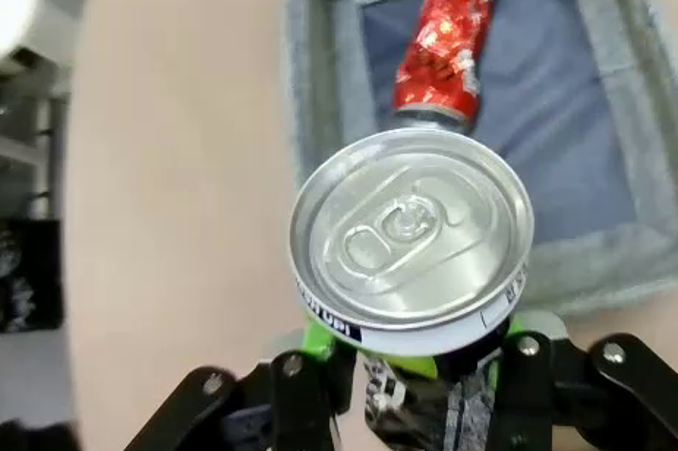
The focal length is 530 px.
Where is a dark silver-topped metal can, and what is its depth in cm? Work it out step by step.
Location: (410, 246)
Opposite edges: (291, 255), (508, 315)
Size in pixels = √((508 − 291)² + (315 − 255)²) = 225 px
Real size ≈ 5.1 cm
Depth = focal length × real size / size in pixels = 530 × 5.1 / 225 = 12.0 cm
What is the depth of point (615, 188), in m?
0.32
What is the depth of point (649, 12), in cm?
26.9
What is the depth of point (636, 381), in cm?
9.6
